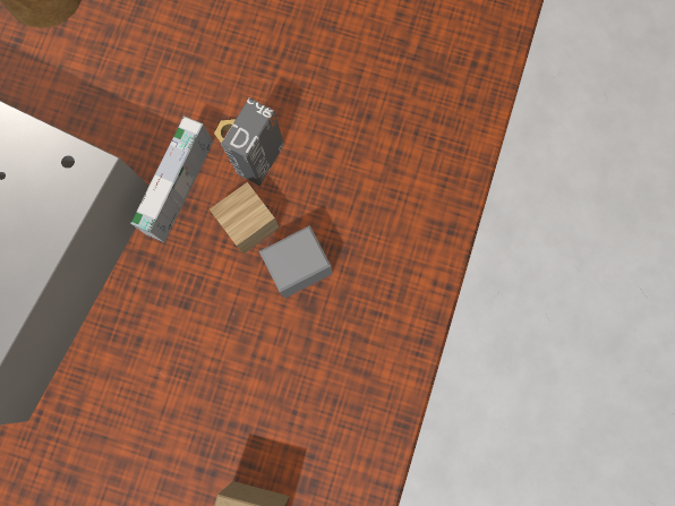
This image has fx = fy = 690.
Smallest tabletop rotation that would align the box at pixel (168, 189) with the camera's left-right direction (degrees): 67
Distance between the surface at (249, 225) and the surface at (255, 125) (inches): 2.3
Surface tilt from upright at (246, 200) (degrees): 90
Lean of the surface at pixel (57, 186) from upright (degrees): 90
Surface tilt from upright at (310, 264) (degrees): 90
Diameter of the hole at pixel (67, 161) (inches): 0.3
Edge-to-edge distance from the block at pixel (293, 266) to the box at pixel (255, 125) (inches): 1.7
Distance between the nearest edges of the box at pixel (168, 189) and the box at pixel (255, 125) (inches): 0.9
